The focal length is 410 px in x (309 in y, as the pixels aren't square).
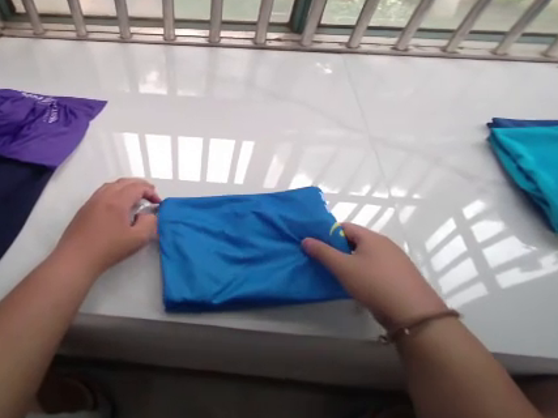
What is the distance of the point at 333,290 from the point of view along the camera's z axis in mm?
513

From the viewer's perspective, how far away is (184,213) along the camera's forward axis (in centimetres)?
54.4

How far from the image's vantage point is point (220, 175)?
1.484 metres

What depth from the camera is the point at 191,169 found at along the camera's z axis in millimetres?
1486

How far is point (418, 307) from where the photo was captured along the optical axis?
0.424 metres

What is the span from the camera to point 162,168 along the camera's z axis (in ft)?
4.815

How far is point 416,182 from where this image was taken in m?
1.289

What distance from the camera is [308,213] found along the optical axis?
538 mm

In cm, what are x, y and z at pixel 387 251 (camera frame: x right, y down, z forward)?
(10.1, 4.7, 47.0)

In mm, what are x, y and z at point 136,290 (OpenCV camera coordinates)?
(-165, 120, 504)

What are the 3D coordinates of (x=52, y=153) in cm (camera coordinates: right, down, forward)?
(-33.5, -9.8, 55.7)

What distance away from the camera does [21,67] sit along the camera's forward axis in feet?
2.740

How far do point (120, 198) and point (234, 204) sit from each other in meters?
0.149
